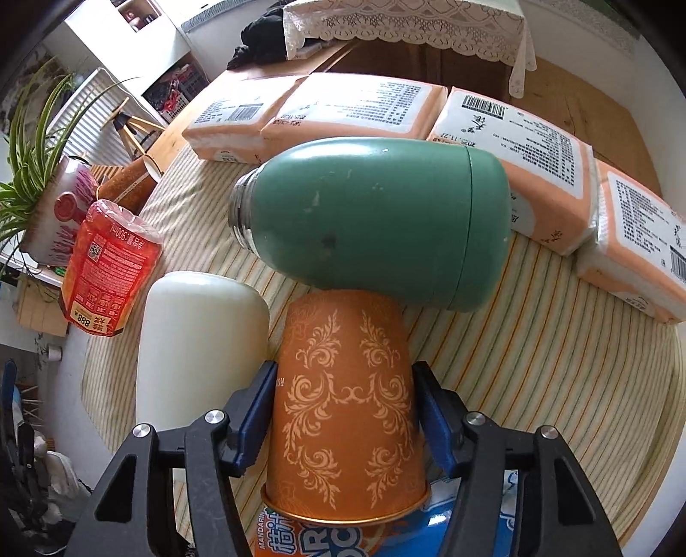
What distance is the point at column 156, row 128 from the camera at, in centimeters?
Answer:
132.7 cm.
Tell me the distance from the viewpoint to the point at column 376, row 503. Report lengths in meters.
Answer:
0.065 m.
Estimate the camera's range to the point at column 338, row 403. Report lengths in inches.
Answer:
3.2 in.
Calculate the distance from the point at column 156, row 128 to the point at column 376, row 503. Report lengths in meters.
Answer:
2.361 m.
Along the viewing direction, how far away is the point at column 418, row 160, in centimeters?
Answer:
8.2 cm.
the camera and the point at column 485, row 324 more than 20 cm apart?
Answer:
No.
